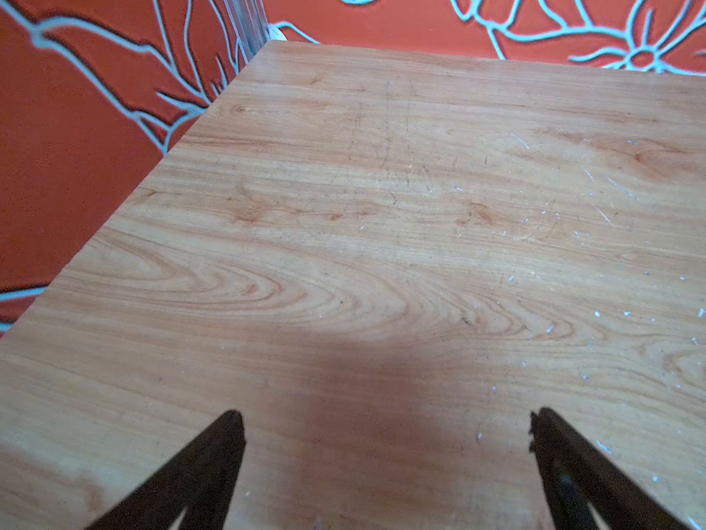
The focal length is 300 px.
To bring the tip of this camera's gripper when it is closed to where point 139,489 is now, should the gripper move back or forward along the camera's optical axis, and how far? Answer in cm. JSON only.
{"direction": "back", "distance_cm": 2.5}

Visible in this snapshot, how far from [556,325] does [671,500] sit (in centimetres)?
8.4

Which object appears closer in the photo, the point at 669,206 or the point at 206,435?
the point at 206,435

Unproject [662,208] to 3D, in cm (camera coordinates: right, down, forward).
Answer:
(24.1, -4.1, 20.3)

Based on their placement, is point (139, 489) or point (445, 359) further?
point (445, 359)

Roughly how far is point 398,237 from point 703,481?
0.650 feet

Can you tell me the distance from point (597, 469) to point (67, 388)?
25.2 cm

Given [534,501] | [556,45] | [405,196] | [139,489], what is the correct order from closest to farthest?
[139,489] → [534,501] → [405,196] → [556,45]

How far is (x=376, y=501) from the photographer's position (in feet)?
0.466

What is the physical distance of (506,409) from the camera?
152 millimetres

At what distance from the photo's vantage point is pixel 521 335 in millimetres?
171

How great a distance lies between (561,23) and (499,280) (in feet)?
1.114

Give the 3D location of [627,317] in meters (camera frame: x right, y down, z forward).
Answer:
(0.171, 0.031, 0.167)

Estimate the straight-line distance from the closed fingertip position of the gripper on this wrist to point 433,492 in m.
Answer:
0.075

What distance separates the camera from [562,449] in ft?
0.247

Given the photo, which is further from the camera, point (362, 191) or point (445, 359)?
point (362, 191)

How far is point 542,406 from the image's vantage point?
5.93 inches

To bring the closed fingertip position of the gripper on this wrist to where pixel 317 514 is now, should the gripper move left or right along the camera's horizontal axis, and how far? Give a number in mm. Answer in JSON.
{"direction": "left", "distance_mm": 26}

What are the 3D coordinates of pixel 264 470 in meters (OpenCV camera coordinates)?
(-0.043, 0.094, 0.156)

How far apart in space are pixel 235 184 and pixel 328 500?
22.7 cm

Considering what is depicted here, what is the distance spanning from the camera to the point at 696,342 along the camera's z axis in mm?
154

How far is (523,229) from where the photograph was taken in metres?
0.209

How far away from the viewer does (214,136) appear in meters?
0.309

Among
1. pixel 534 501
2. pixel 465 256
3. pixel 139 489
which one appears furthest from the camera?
pixel 465 256

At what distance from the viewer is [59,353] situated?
0.203 m

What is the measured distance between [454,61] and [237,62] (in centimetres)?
30.3

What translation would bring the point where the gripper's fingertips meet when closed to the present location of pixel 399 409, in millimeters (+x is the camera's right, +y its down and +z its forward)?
(16, 24, 65)
